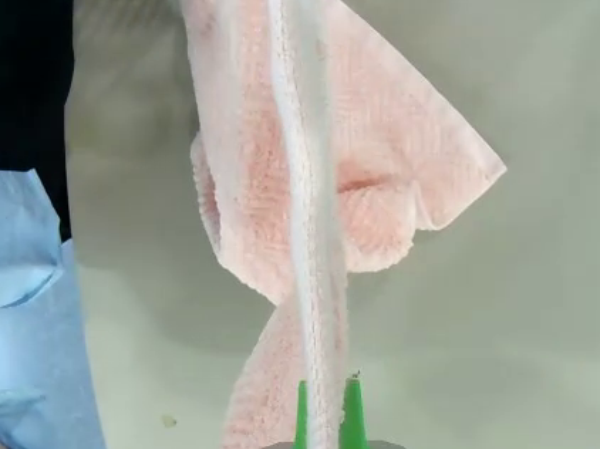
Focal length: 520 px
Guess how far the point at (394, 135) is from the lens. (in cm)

45.4 centimeters

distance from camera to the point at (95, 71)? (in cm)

51.8 centimeters

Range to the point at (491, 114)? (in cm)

43.3 centimeters

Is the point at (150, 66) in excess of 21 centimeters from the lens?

yes

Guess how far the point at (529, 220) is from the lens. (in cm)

43.7 centimeters

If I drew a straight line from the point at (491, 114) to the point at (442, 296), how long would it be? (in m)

0.174 meters

